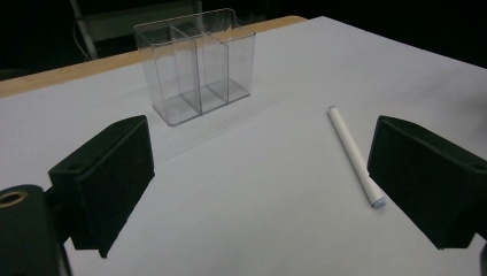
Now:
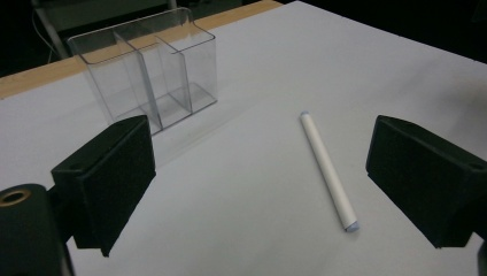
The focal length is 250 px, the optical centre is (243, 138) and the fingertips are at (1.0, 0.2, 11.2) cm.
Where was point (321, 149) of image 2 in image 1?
[348, 137]
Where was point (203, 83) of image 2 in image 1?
[238, 78]
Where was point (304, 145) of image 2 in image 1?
[332, 135]
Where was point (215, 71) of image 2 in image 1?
[251, 66]
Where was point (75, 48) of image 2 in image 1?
[139, 35]
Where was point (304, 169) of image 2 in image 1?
[332, 154]
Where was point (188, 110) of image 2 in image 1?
[224, 100]
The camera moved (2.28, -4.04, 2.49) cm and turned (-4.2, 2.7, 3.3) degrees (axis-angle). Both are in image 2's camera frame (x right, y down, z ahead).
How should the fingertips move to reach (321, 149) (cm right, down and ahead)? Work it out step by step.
In image 1: (348, 137)
Lens distortion: small
Without the rotation = (348, 137) rotated by (4.2, -2.7, -3.3) degrees = (334, 113)
Shift in y = 113 - 149 = -36 px
Pixels from centre = 113 - 138 = -25 px
Depth = (focal length × move down - pixels from centre × move ahead) / shift = (250 × (-4.04) - (-25) × 2.49) / (-36) = (-1010 - (-62.25)) / (-36) = -947.75 / (-36) = 26.3 cm
Right of the camera = (x - centre x) × depth / focal length = (321 - 243) × 26.3 / 250 = 8.2 cm
Down from the camera = (y - centre y) × depth / focal length = (149 - 138) × 26.3 / 250 = 1.2 cm
From the fingertips = (right, down, depth) - fingertips = (8.2, 1.2, 26.3) - (1.0, 0.2, 11.2) = (7.2, 1.0, 15.1) cm
Between the fingers? no
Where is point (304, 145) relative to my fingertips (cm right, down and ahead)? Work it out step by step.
In image 1: (332, 135)
Lens distortion: small
Without the rotation = (332, 135) rotated by (4.2, -2.7, -3.3) degrees = (318, 112)
Shift in y = 112 - 145 = -33 px
Pixels from centre = 112 - 138 = -26 px
Depth = (focal length × move down - pixels from centre × move ahead) / shift = (250 × (-4.04) - (-26) × 2.49) / (-33) = (-1010 - (-64.74)) / (-33) = -945.26 / (-33) = 28.6 cm
Right of the camera = (x - centre x) × depth / focal length = (304 - 243) × 28.6 / 250 = 7.0 cm
Down from the camera = (y - centre y) × depth / focal length = (145 - 138) × 28.6 / 250 = 0.8 cm
From the fingertips = (right, down, depth) - fingertips = (7.0, 0.8, 28.6) - (1.0, 0.2, 11.2) = (6.0, 0.6, 17.4) cm
Between the fingers? no
